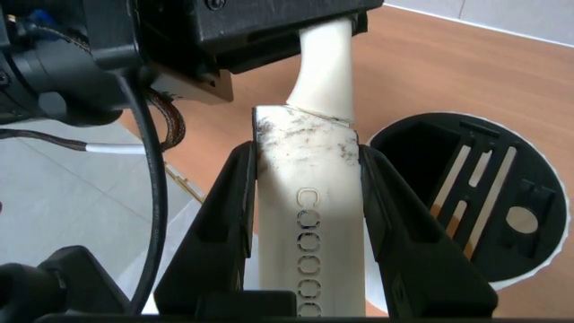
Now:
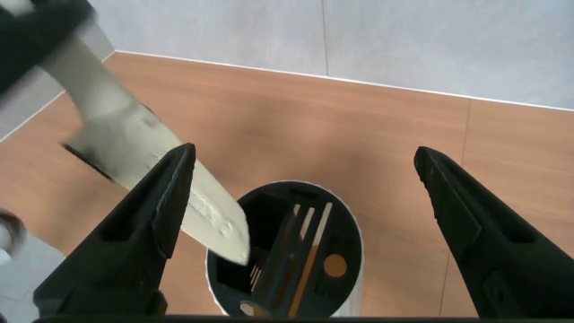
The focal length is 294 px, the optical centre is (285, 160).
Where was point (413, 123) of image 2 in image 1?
[569, 87]
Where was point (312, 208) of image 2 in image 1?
[488, 151]
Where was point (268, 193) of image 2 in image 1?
[431, 123]
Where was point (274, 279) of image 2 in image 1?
[444, 219]
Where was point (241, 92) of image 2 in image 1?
hidden
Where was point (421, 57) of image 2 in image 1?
out of view
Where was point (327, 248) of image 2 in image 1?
[513, 198]
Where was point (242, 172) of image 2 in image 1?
hidden
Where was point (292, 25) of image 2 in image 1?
out of view
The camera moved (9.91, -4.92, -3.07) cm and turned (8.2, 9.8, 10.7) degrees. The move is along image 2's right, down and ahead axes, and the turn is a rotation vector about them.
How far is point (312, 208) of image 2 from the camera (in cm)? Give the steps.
Match in image 1: (488, 151)
Lens distortion: small
Corrected for the turn = (488, 151) rotated by (-8.2, -9.8, -10.7) degrees = (420, 162)
Disparity in x = 420 - 312 = 108 px
Pixels from centre = 420 - 285 = 135 px
Depth = (focal length * move right - pixels from centre * move ahead) / disparity = (294 * 9.91 - 135 * (-3.07)) / 108 = (2913.54 - (-414.45)) / 108 = 3327.99 / 108 = 30.8 cm
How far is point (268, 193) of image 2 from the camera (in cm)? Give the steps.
Match in image 1: (431, 123)
Lens distortion: small
Corrected for the turn = (431, 123) rotated by (-8.2, -9.8, -10.7) degrees = (367, 146)
Disparity in x = 367 - 268 = 99 px
Pixels from centre = 367 - 285 = 82 px
Depth = (focal length * move right - pixels from centre * move ahead) / disparity = (294 * 9.91 - 82 * (-3.07)) / 99 = (2913.54 - (-251.74)) / 99 = 3165.28 / 99 = 32.0 cm
